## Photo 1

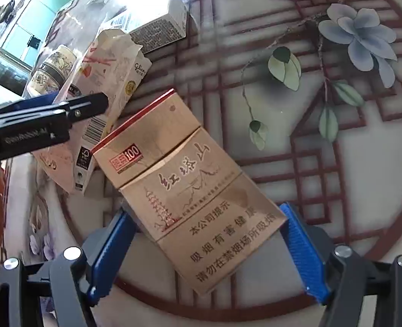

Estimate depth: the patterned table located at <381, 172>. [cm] 11.8 cm
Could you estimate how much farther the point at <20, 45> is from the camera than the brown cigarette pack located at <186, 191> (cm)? 128.0 cm
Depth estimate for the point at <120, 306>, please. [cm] 17.5 cm
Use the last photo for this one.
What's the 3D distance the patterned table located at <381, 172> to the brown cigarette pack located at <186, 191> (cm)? 12.3 cm
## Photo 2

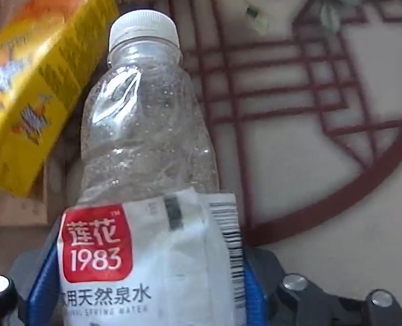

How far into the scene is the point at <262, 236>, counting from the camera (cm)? 15.4 cm
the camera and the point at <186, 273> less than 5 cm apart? Nope
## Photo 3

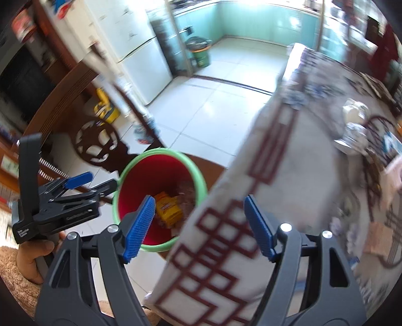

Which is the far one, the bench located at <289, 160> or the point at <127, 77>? The point at <127, 77>
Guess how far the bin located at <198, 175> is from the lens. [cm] 33.1 cm
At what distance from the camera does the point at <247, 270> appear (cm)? 16.5 cm
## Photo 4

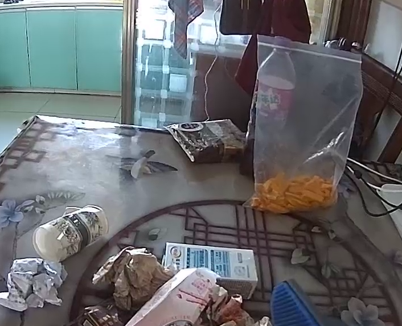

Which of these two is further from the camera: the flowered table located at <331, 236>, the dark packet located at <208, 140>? The dark packet
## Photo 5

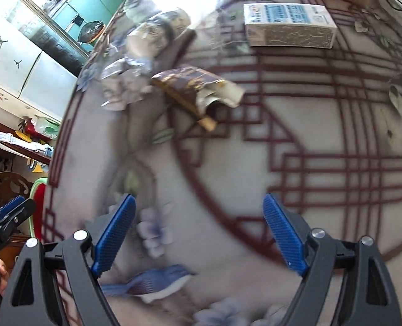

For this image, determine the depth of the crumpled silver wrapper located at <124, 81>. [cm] 18.9 cm
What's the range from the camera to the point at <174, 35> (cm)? 22.6 cm
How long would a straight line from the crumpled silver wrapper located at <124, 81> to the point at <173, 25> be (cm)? 11.3 cm
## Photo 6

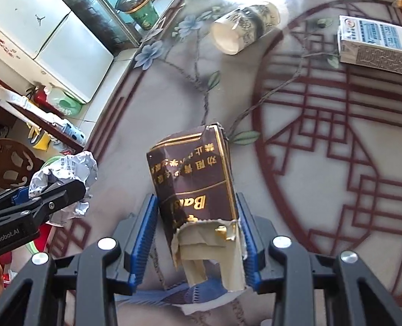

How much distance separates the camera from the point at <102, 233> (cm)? 26.5 cm
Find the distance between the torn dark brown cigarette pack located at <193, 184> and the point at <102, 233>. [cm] 21.6 cm
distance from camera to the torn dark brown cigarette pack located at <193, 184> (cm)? 10.4 cm
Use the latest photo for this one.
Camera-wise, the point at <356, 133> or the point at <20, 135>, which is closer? The point at <356, 133>
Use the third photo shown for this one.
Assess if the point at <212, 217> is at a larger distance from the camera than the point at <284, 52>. Nope
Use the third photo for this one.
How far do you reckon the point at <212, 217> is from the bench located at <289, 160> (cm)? 15.4 cm
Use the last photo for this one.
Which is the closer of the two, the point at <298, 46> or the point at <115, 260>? The point at <115, 260>
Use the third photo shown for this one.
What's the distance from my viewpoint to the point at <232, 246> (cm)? 18.8 cm
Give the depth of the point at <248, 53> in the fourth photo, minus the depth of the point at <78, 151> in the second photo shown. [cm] 87.7 cm
